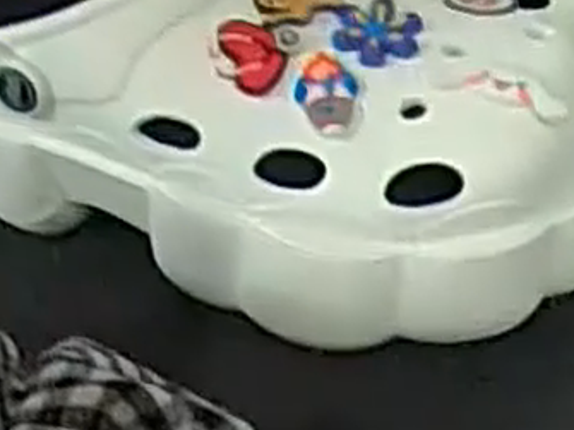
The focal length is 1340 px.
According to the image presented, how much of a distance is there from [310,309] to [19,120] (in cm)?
11.1

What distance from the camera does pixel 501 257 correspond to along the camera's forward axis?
15.66 inches

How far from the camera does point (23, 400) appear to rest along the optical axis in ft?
0.950

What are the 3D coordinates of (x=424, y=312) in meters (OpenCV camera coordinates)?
(0.042, 0.030, 0.405)

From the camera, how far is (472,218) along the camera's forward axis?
39.4 cm

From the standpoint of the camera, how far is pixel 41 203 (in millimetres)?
454

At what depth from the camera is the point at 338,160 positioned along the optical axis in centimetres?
40.0

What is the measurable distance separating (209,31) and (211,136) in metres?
0.032

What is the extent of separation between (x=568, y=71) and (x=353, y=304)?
0.097 meters

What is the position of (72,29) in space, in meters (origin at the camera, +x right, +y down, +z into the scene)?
(-0.064, -0.056, 0.412)

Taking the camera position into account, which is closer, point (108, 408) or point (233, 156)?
point (108, 408)

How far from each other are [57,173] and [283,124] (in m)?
0.084

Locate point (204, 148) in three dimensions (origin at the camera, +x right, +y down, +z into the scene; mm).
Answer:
(-25, -20, 408)

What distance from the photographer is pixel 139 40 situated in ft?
1.354

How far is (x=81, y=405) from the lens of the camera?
0.287 m

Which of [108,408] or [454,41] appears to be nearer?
[108,408]

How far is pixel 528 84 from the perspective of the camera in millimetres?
393

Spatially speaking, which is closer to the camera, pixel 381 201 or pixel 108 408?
pixel 108 408

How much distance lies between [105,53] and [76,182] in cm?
4.6

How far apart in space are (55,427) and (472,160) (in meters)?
0.162

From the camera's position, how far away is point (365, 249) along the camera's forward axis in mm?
397
